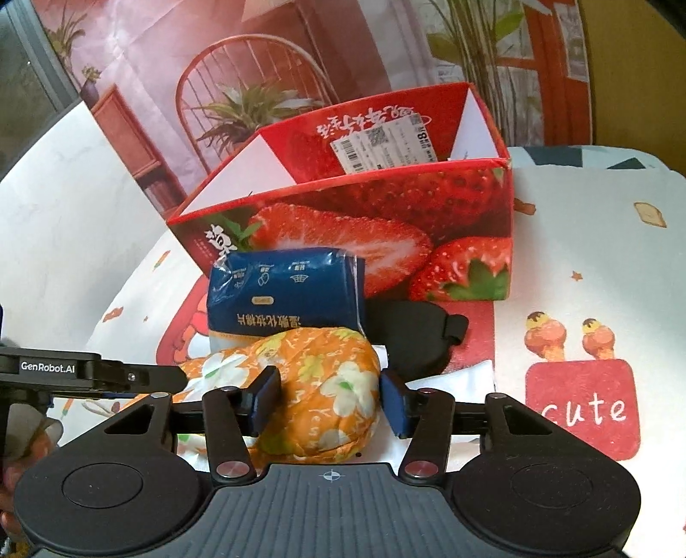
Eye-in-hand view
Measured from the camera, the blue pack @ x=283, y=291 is 9.6in away.
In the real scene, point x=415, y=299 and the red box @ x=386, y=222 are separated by 3.3in, point to point.
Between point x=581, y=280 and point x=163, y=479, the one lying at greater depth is point x=581, y=280.
